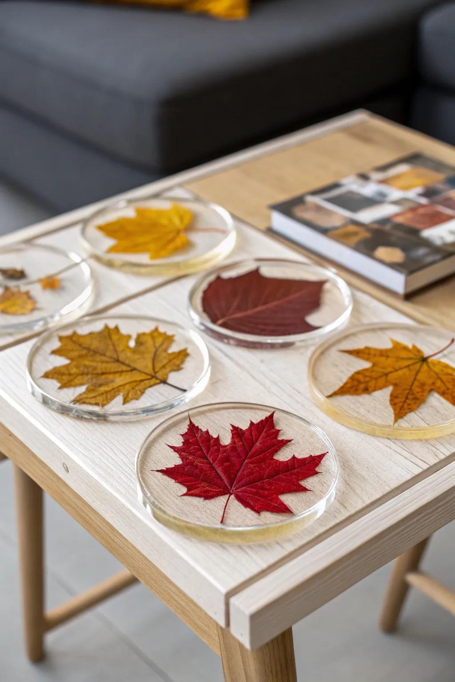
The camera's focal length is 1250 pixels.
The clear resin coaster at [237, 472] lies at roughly 65.5 cm from the camera.
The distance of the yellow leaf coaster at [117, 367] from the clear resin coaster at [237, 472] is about 11.3 cm.
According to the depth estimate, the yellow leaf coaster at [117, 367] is 72.6 cm from the camera.
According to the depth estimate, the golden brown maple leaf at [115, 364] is 72.9 cm from the camera.
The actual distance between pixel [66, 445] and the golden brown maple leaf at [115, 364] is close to 7.0 cm.
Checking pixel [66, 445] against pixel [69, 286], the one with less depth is pixel [66, 445].
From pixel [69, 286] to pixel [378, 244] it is 20.7 cm.
